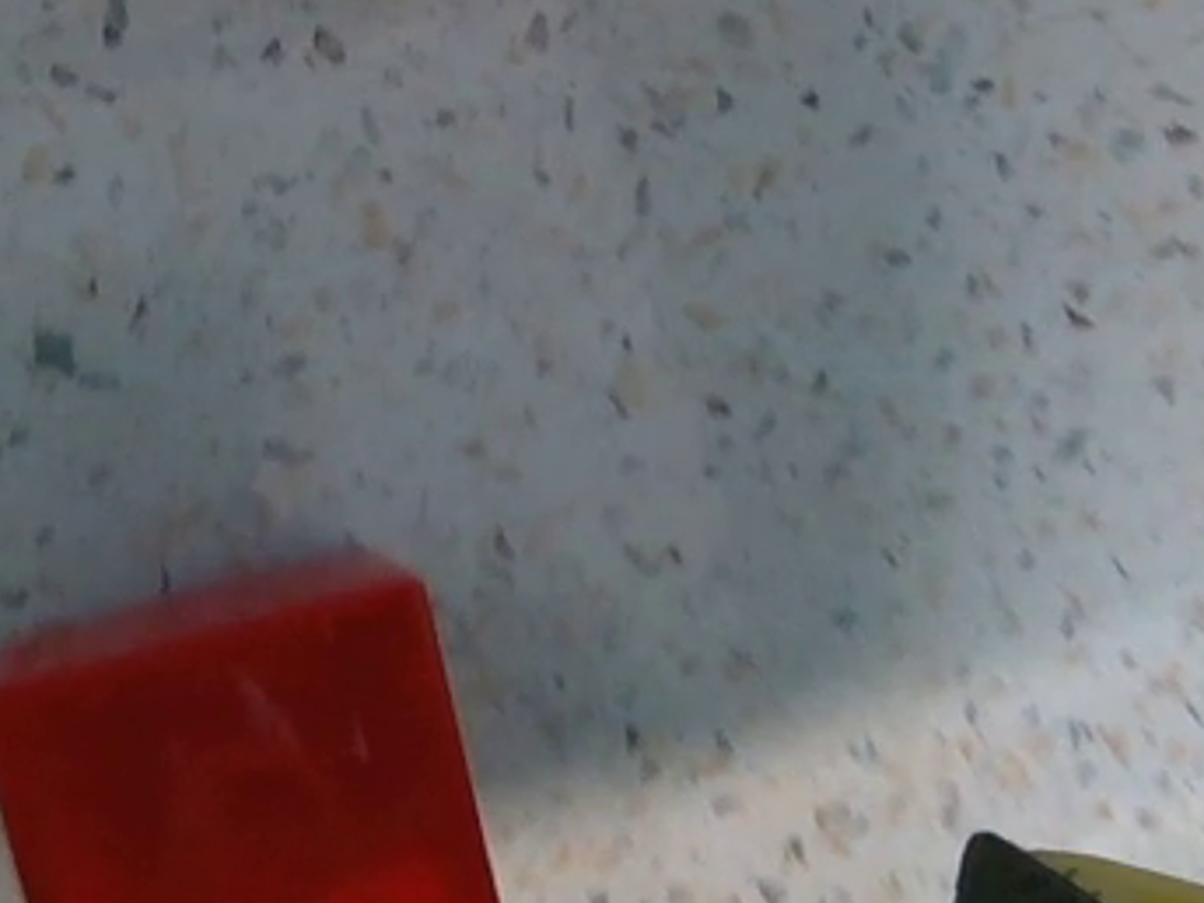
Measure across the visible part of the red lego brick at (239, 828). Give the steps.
Actual size ≈ 3.1 cm
Edge pixels: (25, 889), (463, 766)
Size in pixels = sqrt((463 - 25)^2 + (889 - 766)^2) = 455 px
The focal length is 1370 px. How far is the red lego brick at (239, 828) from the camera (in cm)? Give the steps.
Depth = focal length * actual size / size in pixels = 1370 * 3.1 / 455 = 9.3 cm
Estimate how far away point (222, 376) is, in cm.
11.6
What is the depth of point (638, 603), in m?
0.126
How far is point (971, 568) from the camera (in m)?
0.135
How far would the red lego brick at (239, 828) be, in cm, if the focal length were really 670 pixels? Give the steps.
Depth = focal length * actual size / size in pixels = 670 * 3.1 / 455 = 4.6 cm
